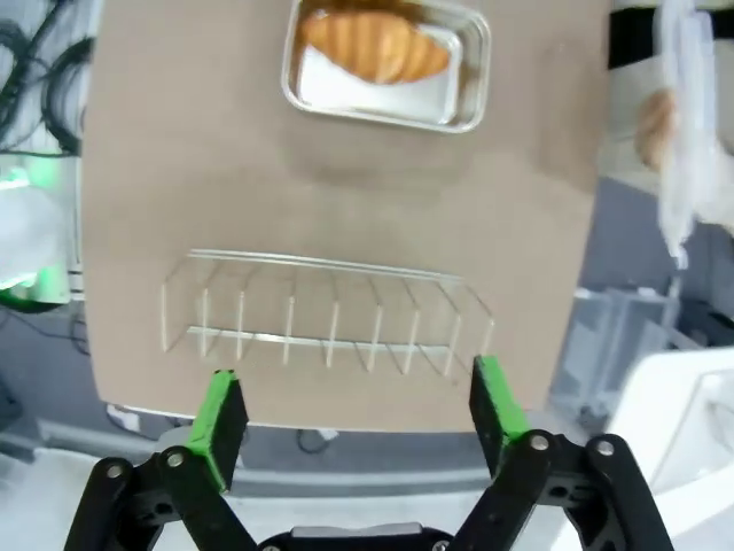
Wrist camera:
### distance camera the point at column 465, row 21
About 35 cm.

### distance camera the point at column 93, row 296
About 41 cm.

### distance camera the point at column 276, row 76
About 38 cm.

### distance camera the point at column 342, row 476
About 162 cm.

### distance camera the point at column 345, row 249
About 44 cm.

### distance camera the point at column 303, row 177
About 41 cm.

### Quick one: depth of the point at column 594, row 189?
About 46 cm.

### If you stretched a string from the point at column 303, row 177 straight to the point at column 93, row 296, how long would it be?
About 28 cm.

